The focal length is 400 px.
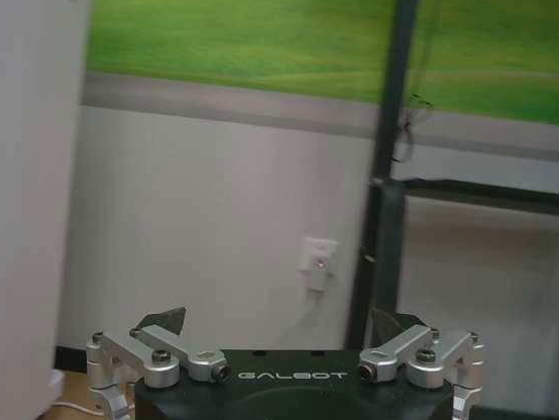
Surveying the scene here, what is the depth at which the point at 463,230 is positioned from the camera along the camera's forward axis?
99.0 centimetres

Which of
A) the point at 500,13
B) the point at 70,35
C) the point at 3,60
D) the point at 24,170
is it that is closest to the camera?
the point at 3,60

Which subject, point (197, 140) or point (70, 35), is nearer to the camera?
point (70, 35)

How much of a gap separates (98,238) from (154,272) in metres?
0.172

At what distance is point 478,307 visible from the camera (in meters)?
0.997

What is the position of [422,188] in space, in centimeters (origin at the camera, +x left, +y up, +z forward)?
(-25.5, 3.8, 72.1)

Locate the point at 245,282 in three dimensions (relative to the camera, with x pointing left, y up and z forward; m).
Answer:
(0.086, -0.184, 0.997)

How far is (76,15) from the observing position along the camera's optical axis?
2.235ft

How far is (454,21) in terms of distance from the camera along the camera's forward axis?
0.976 meters

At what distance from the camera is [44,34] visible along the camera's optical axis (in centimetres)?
59.7

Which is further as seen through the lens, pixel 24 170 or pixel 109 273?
pixel 109 273

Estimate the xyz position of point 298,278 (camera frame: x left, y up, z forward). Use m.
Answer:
(-0.046, -0.173, 0.995)

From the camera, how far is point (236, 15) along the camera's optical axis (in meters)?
0.978

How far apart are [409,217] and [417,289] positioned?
0.595 feet

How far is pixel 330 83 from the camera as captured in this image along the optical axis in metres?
0.981

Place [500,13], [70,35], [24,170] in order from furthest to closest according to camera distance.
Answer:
1. [500,13]
2. [70,35]
3. [24,170]

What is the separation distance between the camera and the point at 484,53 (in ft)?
3.208

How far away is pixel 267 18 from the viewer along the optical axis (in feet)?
3.208

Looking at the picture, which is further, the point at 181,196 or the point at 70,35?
the point at 181,196

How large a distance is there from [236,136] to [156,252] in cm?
35.9

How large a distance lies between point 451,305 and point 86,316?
3.086 ft

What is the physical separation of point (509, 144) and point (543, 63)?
204mm

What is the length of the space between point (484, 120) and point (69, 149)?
0.930 metres
